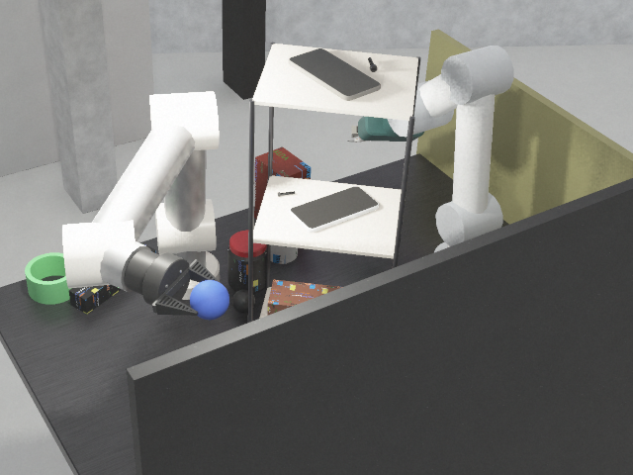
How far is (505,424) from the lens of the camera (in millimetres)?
1598

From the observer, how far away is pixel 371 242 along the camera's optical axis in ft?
5.41

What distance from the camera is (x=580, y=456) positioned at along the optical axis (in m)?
1.82

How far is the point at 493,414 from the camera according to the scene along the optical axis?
5.112 ft

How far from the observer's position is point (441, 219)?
194.6 cm

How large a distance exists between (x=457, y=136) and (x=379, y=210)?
24.1 cm

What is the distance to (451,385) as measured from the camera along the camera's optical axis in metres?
1.45

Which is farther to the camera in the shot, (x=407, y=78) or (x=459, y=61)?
(x=459, y=61)

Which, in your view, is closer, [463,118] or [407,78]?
[407,78]

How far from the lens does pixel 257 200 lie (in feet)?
6.88

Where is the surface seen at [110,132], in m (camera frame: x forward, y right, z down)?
(3.367, -0.685, -0.350)

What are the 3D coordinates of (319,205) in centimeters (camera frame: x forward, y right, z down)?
(171.3, 0.6, -5.4)

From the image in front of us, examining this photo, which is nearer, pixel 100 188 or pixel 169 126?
pixel 169 126

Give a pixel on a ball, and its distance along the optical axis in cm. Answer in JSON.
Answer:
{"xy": [210, 300], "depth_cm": 142.1}

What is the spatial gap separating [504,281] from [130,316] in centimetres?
78.2

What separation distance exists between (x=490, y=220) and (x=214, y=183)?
189.7 cm

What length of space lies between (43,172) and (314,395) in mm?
2636

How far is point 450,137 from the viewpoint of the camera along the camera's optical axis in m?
2.24
